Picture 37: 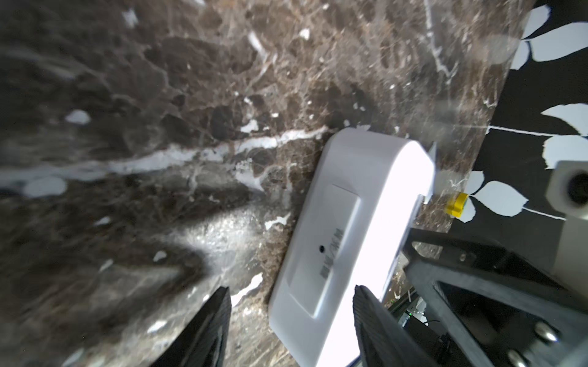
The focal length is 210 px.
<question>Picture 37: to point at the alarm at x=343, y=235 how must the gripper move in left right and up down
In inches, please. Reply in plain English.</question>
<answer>You'd go 1 in right and 1 in up.</answer>
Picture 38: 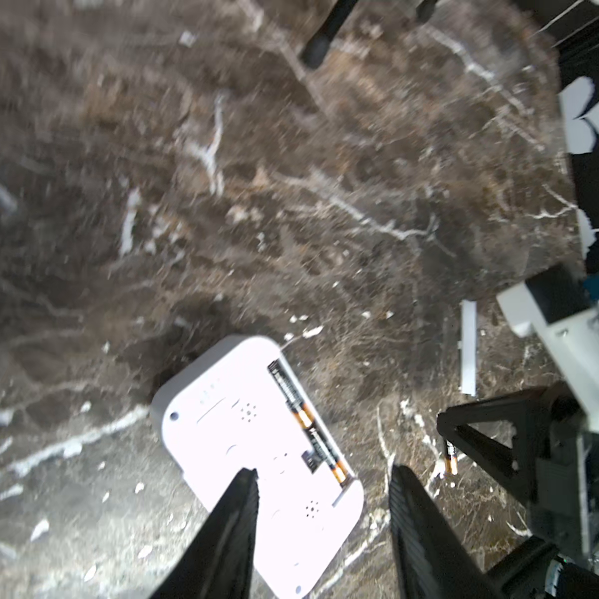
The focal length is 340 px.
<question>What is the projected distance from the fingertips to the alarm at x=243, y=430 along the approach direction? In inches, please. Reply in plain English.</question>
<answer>Approx. 3 in.</answer>
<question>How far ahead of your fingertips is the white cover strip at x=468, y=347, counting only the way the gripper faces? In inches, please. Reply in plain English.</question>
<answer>Looks like 10 in.</answer>
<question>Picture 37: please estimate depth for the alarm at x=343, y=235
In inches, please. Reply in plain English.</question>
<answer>It's about 4 in away.</answer>
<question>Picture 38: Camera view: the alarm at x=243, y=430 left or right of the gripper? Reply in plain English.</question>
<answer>I'd say left.</answer>
